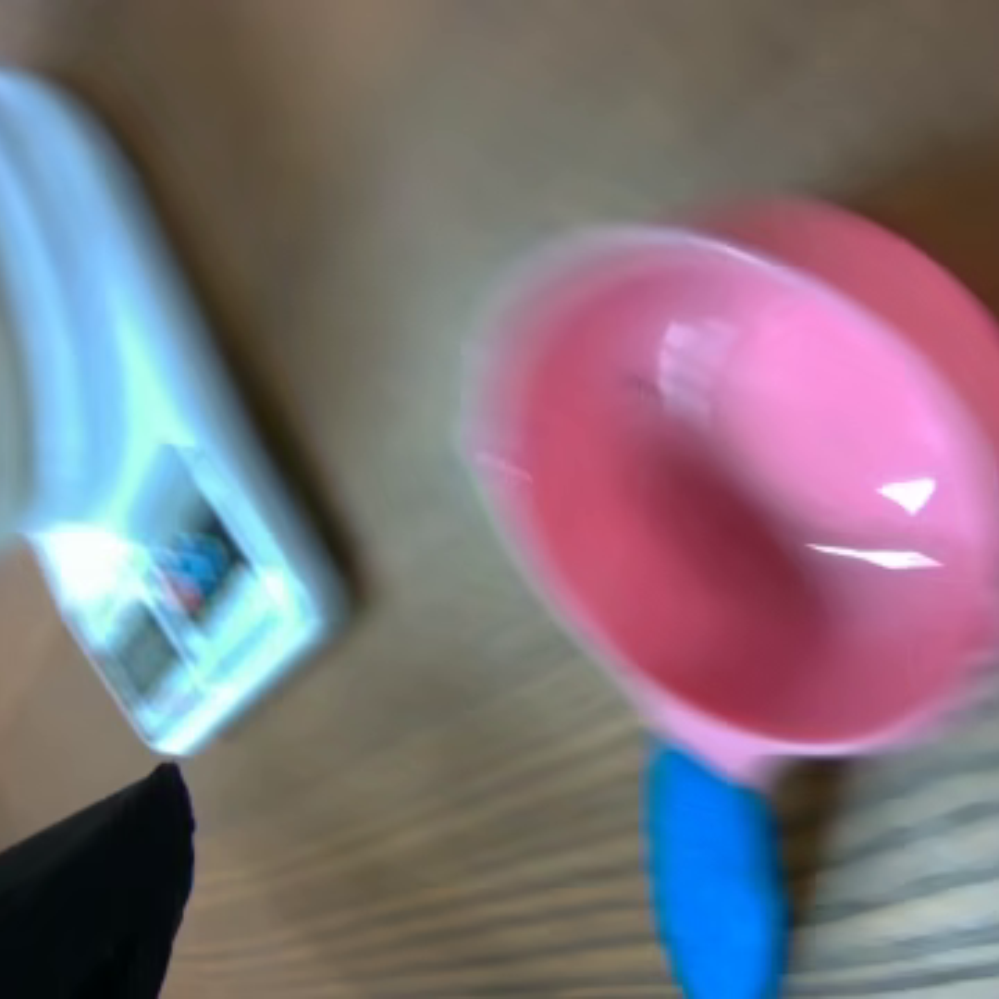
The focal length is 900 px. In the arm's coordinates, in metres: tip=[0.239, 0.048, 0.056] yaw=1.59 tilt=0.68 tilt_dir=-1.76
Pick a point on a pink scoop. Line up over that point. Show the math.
Pink scoop: at (758, 453)
Spot straight below the gripper: (808, 684)
Error right in the image ≈ -0.017 m
Error up in the image ≈ 0.028 m
Image right, in the arm's axes = (cos(yaw), sin(yaw)) = (cos(1.59), sin(1.59)) = (-0.019, 1.000)
Image up, in the arm's axes = (-sin(yaw), cos(yaw)) = (-1.000, -0.019)
Move = error right · image right + error up · image up = -0.017 · (-0.019, 1.000) + 0.028 · (-1.000, -0.019) = (-0.028, -0.018) m
Goal = tip + move = (0.239, 0.048) + (-0.028, -0.018) = (0.211, 0.030) m
Length of the move = √((-0.028)² + (-0.018)²) = 0.033 m
Lined up before moving (within 0.02 m)? 0.033 ≥ 0.02, so no
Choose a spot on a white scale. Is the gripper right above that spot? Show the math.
White scale: at (190, 573)
Spot straight below the gripper: (808, 684)
Error right in the image ≈ -0.204 m
Error up in the image ≈ -0.038 m, after correcting for the viewing angle (in raw pixels, the point is above the landing spot)
Image right, in the arm's axes = (cos(yaw), sin(yaw)) = (cos(1.59), sin(1.59)) = (-0.019, 1.000)
Image up, in the arm's axes = (-sin(yaw), cos(yaw)) = (-1.000, -0.019)
Move = error right · image right + error up · image up = -0.204 · (-0.019, 1.000) + (-0.038) · (-1.000, -0.019) = (0.042, -0.203) m
Goal = tip + move = (0.239, 0.048) + (0.042, -0.203) = (0.281, -0.155) m
Length of the move = √(0.042² + (-0.203)²) = 0.207 m
Lined up (within 0.02 m)? 0.207 ≥ 0.02, so no
